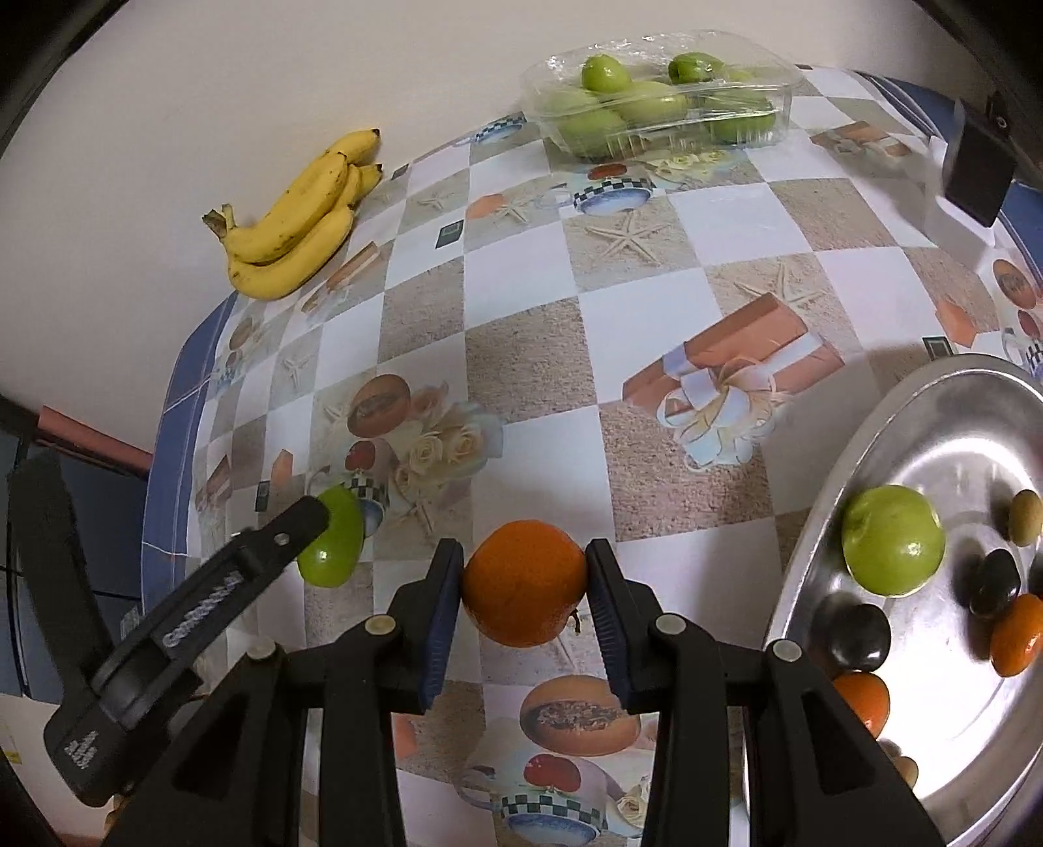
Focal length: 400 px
**Question:** If a tracker's offset is estimated x minus true x (rightward positive), and it put the estimate on the orange @ (523, 584) when the truth was the green fruit @ (327, 559), is the offset positive or negative?
**Answer:** positive

**Question:** If the green fruit @ (327, 559) tows the orange @ (523, 584) behind it, which way is the pair heading in the image, left or right?
**Answer:** left

**Question:** By the rule that equal-sized things look smaller with distance, which of two equal-sized objects at these positions would seem largest, the orange @ (523, 584) or the green fruit @ (327, 559)?
**Answer:** the orange

